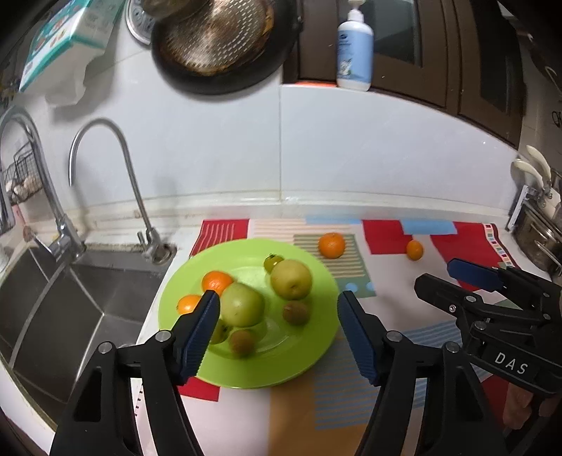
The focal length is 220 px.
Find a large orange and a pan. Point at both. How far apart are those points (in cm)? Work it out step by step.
Large orange: pixel (332, 242), depth ~ 31.1 cm
Pan: pixel (202, 70), depth ~ 21.8 cm
Offset across the image ~ 30.4 cm
Depth offset = 31.1 - 21.8 = 9.3 cm
Total distance = sqrt(offset across the image**2 + depth offset**2) = sqrt(30.4**2 + 9.3**2) = 31.8 cm
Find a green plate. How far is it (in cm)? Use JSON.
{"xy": [285, 349], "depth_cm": 20.1}
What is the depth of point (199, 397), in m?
0.158
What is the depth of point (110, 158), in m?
0.322
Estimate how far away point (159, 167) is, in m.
0.345
